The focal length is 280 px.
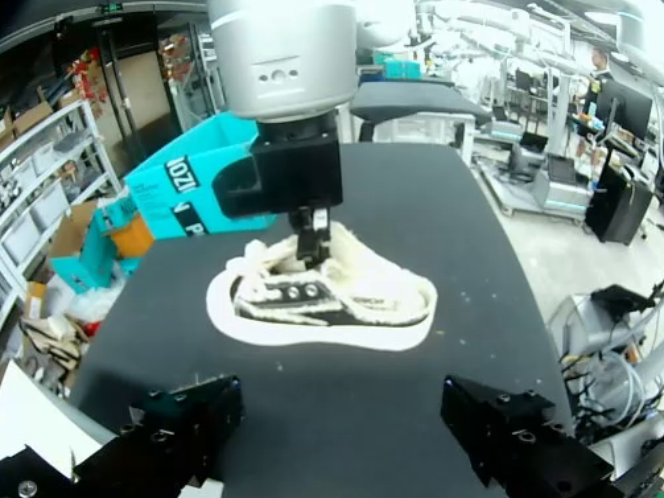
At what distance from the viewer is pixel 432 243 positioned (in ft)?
1.302

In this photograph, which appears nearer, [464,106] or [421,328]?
[421,328]

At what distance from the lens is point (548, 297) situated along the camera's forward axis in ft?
3.602

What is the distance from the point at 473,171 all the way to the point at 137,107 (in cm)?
394.9

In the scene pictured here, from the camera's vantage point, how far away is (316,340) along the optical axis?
279mm

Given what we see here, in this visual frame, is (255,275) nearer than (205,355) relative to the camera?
Yes

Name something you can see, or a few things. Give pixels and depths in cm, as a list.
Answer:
- shoe [334,305]: 24.5 cm

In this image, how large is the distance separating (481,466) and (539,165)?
2.558m

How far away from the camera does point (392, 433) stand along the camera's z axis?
0.676 ft

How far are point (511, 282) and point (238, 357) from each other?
1.192 ft

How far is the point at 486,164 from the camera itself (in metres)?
2.114

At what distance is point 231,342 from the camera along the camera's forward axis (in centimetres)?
30.6

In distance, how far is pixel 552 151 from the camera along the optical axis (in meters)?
1.573

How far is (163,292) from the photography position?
392mm

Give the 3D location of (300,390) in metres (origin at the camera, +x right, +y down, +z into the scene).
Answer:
(-0.033, 0.140, 0.253)

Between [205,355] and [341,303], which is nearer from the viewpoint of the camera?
[341,303]

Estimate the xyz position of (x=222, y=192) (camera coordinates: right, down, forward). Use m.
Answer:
(-0.097, -0.052, 0.231)

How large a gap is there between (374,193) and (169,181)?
378 millimetres
